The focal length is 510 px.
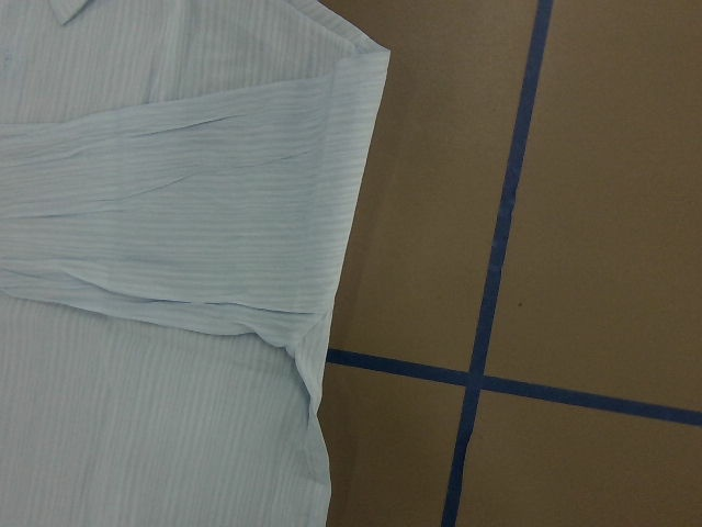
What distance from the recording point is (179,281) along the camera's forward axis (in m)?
0.346

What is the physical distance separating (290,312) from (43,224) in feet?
0.597

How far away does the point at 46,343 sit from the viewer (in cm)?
35.1

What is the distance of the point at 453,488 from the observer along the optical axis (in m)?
0.347

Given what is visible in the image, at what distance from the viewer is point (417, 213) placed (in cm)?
34.5

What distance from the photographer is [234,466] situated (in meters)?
0.349

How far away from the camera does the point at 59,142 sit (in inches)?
13.75

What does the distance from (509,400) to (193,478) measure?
0.733 ft

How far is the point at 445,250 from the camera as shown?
345mm

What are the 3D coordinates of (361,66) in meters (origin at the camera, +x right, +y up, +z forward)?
(0.006, 0.126, 0.326)

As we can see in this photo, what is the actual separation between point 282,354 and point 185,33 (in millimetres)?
229

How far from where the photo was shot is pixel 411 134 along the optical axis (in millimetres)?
345

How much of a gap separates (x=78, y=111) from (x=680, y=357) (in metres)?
0.444

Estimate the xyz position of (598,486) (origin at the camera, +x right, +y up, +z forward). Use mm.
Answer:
(167, -153, 344)

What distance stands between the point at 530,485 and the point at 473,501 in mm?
40

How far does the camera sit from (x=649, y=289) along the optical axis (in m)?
0.341

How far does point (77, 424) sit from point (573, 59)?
42.1 centimetres

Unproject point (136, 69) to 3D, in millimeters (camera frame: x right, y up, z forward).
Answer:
(-148, 132, 349)
